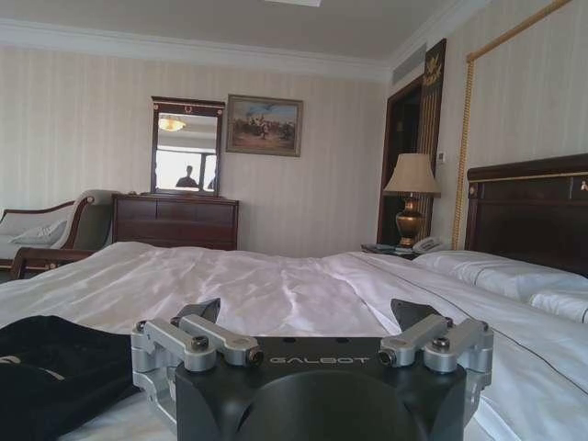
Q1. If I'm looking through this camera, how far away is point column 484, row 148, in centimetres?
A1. About 224.1 cm from the camera.

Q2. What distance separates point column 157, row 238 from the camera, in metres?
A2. Point column 157, row 238 sits about 3.294 m away.

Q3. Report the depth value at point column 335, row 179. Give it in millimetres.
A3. Close to 3925 mm.

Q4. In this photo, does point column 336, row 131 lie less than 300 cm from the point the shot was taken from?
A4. No

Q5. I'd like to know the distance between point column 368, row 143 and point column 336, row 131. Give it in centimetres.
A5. That's roughly 38.1 cm.

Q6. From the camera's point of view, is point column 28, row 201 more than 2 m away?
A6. Yes

